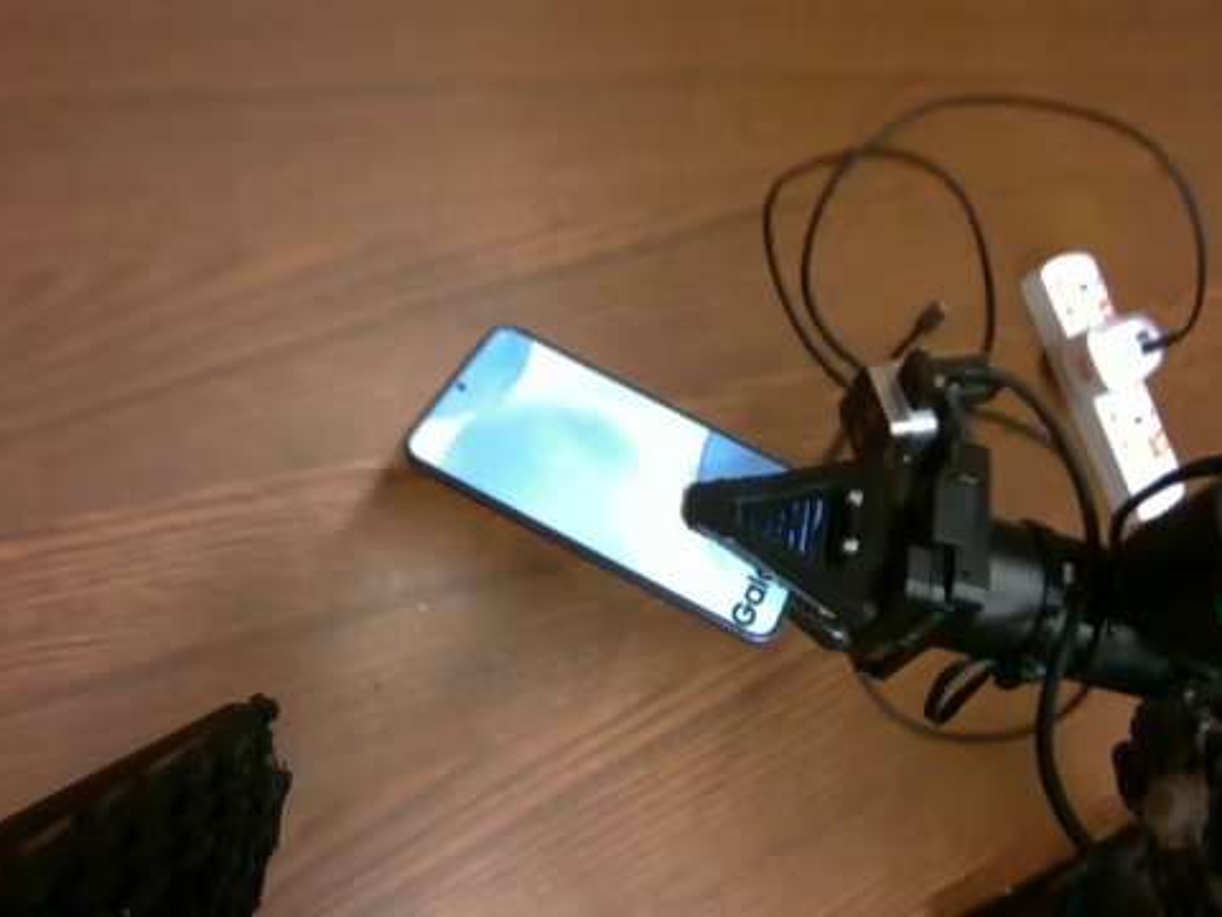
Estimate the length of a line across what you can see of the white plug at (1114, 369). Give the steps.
Real size ≈ 7.1 cm
Edge pixels: (1064, 391), (1160, 350)
Size in the image = √((1160 − 1064)² + (391 − 350)²) = 104 px
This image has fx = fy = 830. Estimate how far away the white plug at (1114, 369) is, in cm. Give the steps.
Distance = focal length × real size / size in the image = 830 × 7.1 / 104 = 56.7 cm
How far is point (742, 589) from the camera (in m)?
0.312
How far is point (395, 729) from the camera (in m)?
0.423
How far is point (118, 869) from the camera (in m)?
0.063
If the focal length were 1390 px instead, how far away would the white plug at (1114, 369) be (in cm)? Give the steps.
Distance = focal length × real size / size in the image = 1390 × 7.1 / 104 = 94.9 cm
